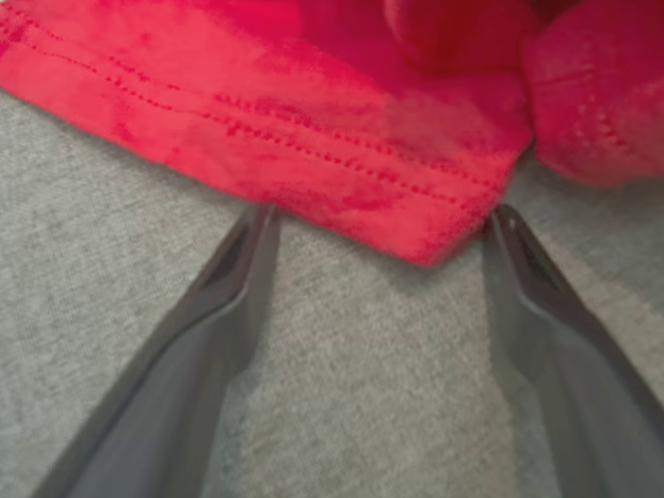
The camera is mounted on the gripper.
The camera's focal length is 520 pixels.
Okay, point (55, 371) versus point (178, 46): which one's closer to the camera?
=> point (55, 371)
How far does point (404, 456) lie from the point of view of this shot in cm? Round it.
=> about 9 centimeters
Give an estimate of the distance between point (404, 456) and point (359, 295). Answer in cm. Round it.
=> about 3 centimeters
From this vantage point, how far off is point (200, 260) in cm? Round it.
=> about 10 centimeters
